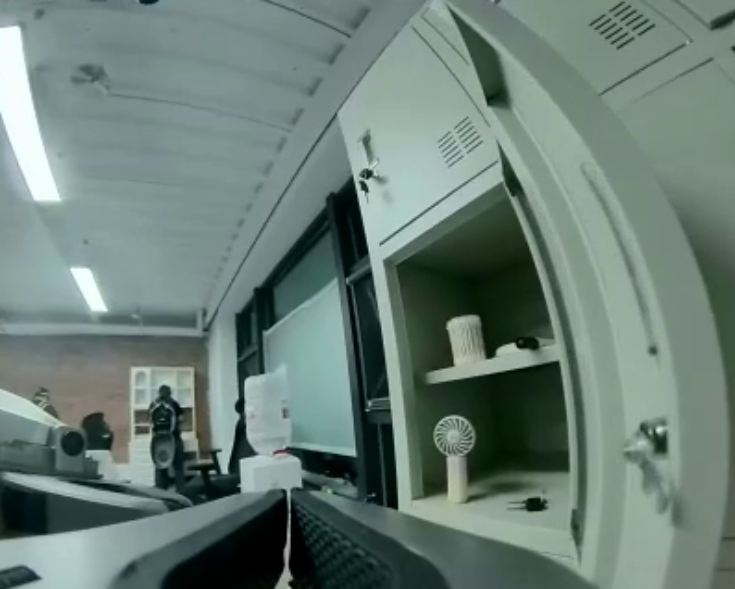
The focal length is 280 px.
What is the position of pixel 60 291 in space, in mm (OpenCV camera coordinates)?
(-3979, -260, 2342)

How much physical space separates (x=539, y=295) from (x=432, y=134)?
0.461 meters

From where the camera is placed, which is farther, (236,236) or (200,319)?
(200,319)

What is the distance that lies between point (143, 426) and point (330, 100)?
4.554 meters

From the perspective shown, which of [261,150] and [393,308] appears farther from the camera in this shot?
[261,150]

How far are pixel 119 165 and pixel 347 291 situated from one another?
6.305ft

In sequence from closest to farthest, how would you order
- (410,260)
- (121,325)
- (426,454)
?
(426,454) < (410,260) < (121,325)

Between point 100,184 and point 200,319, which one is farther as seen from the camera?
point 200,319

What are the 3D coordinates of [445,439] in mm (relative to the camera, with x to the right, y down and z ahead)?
(128, 216, 400)

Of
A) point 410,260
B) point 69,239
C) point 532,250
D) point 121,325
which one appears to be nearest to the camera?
point 532,250

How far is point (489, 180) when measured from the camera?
387 millimetres

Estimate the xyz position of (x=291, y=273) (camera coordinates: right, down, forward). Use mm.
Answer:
(-773, -235, 2851)

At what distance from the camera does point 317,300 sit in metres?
2.298

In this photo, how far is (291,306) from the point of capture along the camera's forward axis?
108.83 inches

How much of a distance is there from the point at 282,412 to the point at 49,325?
4.256 m

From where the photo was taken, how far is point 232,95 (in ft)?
4.788

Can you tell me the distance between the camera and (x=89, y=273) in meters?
1.932

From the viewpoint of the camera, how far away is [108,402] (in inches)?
107.88

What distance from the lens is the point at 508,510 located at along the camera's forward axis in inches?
12.29

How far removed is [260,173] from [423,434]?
7.443 ft

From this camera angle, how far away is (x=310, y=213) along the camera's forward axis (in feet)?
7.675

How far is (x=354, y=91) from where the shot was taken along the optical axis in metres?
0.667

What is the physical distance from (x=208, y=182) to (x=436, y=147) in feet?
7.169
